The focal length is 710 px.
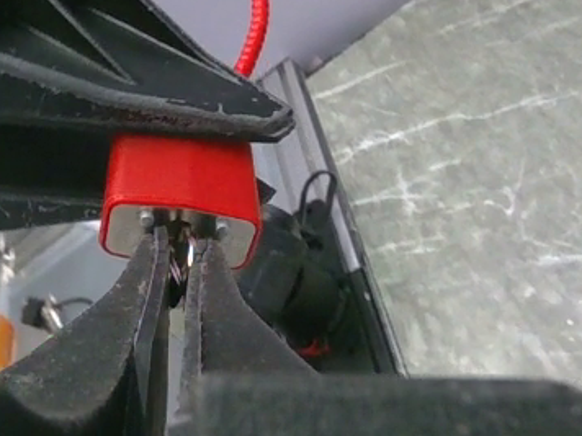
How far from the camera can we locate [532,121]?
22.07 inches

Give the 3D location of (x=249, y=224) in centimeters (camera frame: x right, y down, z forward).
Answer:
(-0.9, 0.1, 14.8)

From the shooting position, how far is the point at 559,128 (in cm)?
54.5

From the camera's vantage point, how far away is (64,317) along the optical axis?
82.3cm

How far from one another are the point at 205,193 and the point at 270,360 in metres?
0.068

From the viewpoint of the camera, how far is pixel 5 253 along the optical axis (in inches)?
39.29

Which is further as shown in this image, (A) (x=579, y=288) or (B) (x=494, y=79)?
(B) (x=494, y=79)

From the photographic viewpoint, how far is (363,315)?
58.0cm

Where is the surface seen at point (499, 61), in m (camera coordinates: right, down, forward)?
(0.171, -0.131, 0.602)

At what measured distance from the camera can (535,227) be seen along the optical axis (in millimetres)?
526

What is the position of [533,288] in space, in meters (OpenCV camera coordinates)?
(0.164, 0.047, 0.509)

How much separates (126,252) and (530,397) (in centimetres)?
12.3

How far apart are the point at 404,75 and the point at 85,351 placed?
2.003ft

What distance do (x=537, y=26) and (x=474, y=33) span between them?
0.181ft

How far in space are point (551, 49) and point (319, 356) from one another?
306 millimetres

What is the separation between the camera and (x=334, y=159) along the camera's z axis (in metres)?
0.673

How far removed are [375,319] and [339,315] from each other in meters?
0.029

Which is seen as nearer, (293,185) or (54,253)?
(293,185)

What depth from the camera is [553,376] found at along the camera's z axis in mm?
479

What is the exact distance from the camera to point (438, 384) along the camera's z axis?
35 mm

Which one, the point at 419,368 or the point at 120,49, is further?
the point at 419,368

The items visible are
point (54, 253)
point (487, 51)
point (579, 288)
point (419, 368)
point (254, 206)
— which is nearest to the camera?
point (254, 206)

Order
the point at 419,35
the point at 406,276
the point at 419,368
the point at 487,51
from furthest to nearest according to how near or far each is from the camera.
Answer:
the point at 419,35 > the point at 487,51 > the point at 406,276 > the point at 419,368
